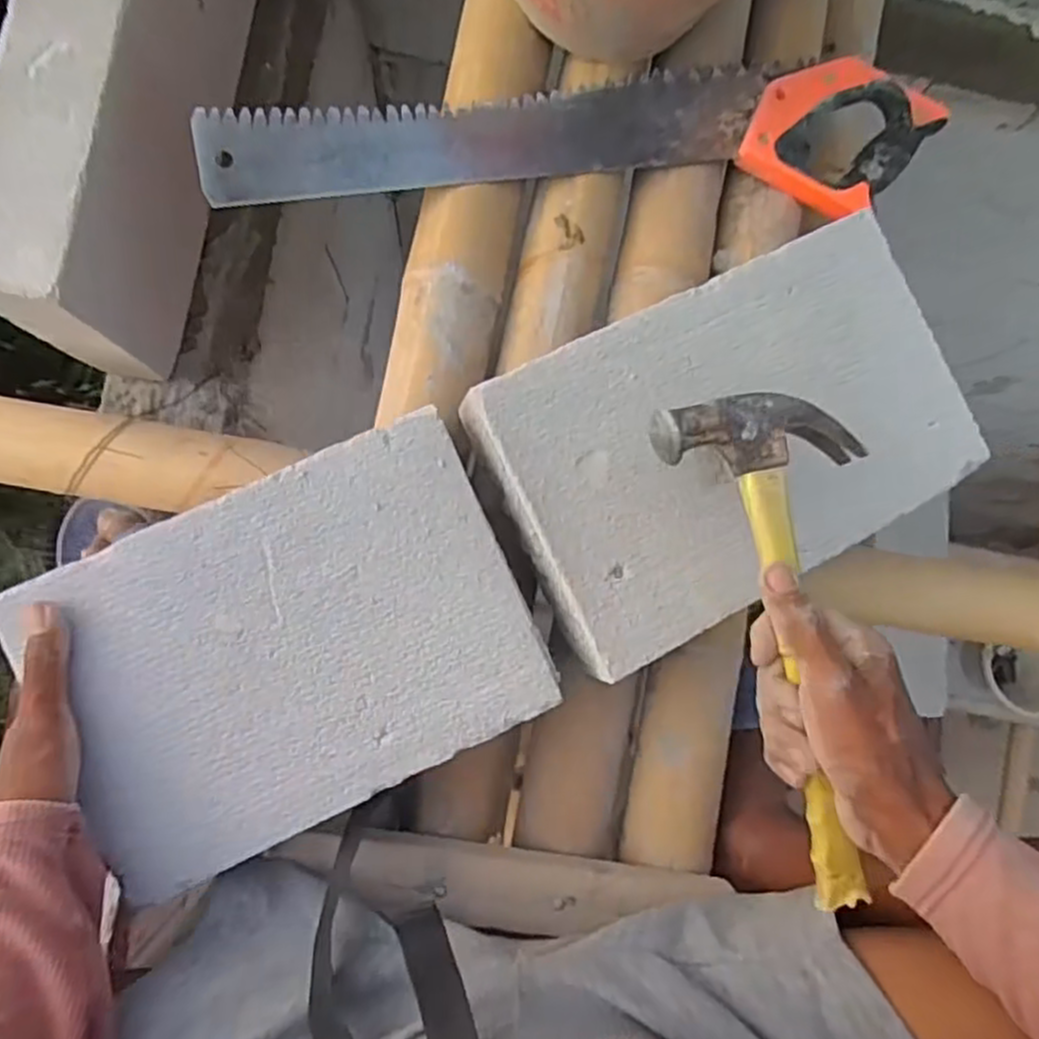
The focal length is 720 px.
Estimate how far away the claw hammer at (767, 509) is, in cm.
39.2
